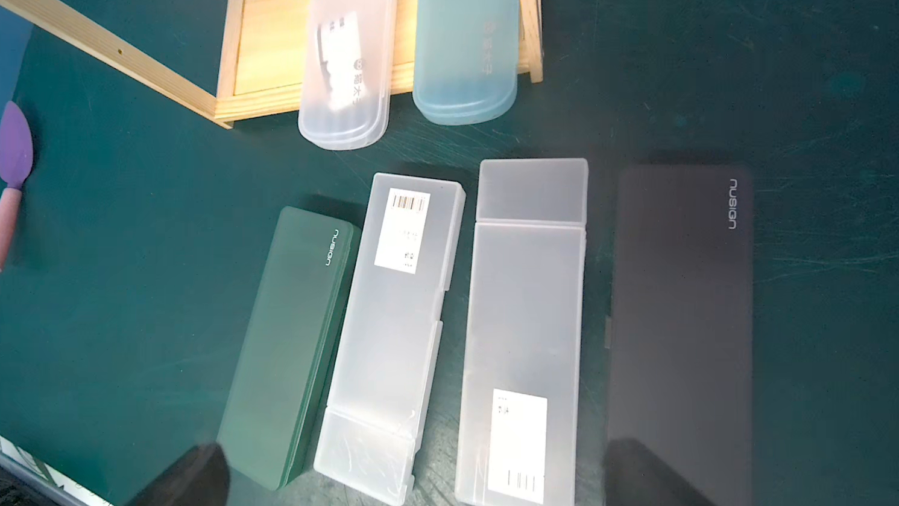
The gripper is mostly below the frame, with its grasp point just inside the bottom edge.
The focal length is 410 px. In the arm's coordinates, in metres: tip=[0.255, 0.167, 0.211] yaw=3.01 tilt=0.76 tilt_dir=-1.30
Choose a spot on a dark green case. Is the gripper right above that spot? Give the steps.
Dark green case: pixel (292, 336)
Spot straight below the gripper: (506, 395)
Error right in the picture: about -0.166 m
Error up in the picture: about 0.036 m
Picture right, in the arm's axes = (cos(yaw), sin(yaw)) = (cos(3.01), sin(3.01)) = (-0.991, 0.131)
Picture up, in the arm's axes = (-sin(yaw), cos(yaw)) = (-0.131, -0.991)
Move = error right * picture right + error up * picture up = -0.166 * (-0.991, 0.131) + 0.036 * (-0.131, -0.991) = (0.160, -0.057) m
Target = tip + move = (0.255, 0.167) + (0.160, -0.057) = (0.415, 0.110) m
Distance to move = sqrt(0.160^2 + (-0.057)^2) = 0.170 m
Lined up (within 0.02 m)? 0.170 >= 0.02, so no
